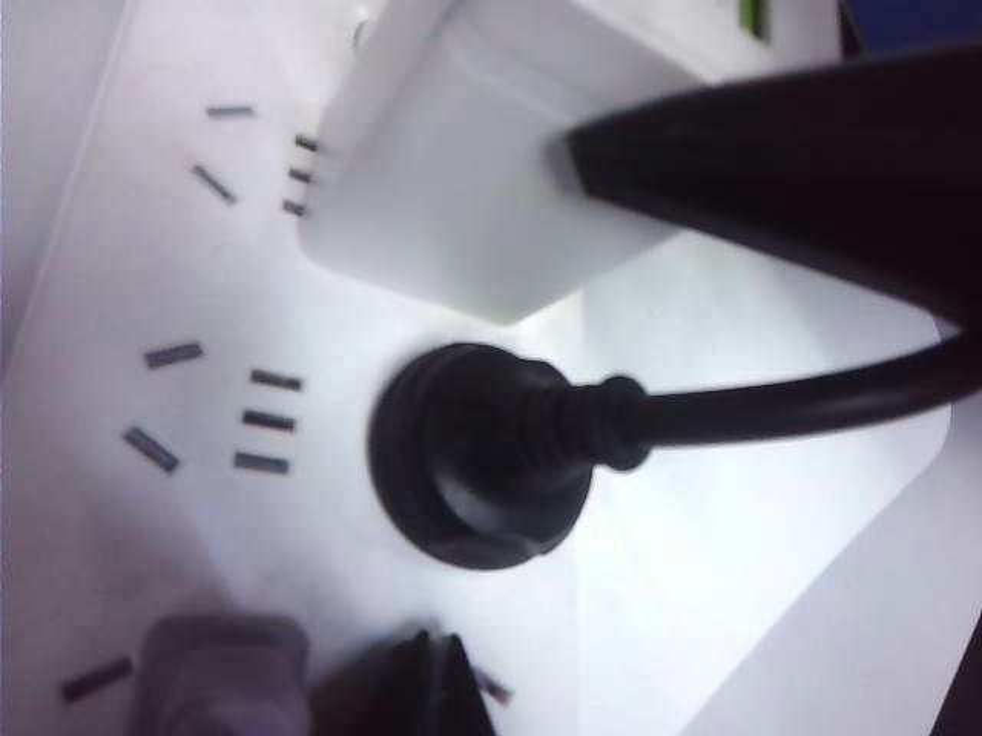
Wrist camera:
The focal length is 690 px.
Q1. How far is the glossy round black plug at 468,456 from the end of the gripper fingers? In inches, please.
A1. 1.0 inches

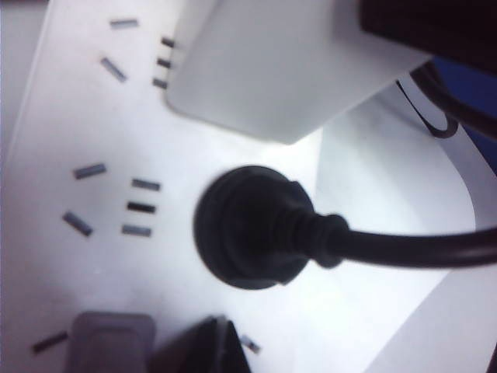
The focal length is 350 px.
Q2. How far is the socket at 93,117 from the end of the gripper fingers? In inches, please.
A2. 2.7 inches

